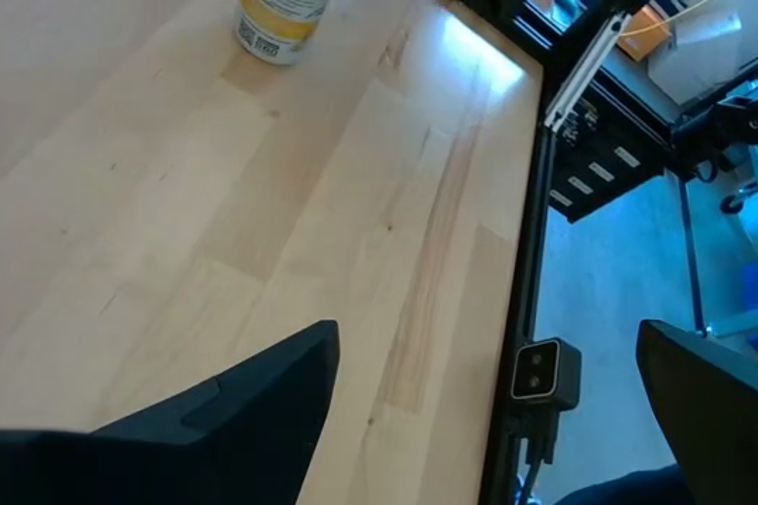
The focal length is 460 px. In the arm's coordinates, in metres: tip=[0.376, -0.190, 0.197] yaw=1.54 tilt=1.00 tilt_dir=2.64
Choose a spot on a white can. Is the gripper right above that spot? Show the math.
White can: pixel (275, 21)
Spot straight below the gripper: (255, 435)
Error right in the picture ~ -0.050 m, ignoring height (the point only appears right of the landing spot because of the viewpoint)
Error up in the picture ~ 0.268 m
Picture right, in the arm's axes = (cos(yaw), sin(yaw)) = (cos(1.54), sin(1.54)) = (0.031, 1.000)
Picture up, in the arm's axes = (-sin(yaw), cos(yaw)) = (-1.000, 0.031)
Move = error right * picture right + error up * picture up = -0.050 * (0.031, 1.000) + 0.268 * (-1.000, 0.031) = (-0.270, -0.042) m
Goal = tip + move = (0.376, -0.190) + (-0.270, -0.042) = (0.106, -0.232) m
Length of the move = sqrt((-0.270)**2 + (-0.042)**2) = 0.273 m
Lined up (within 0.02 m)? 0.273 >= 0.02, so no
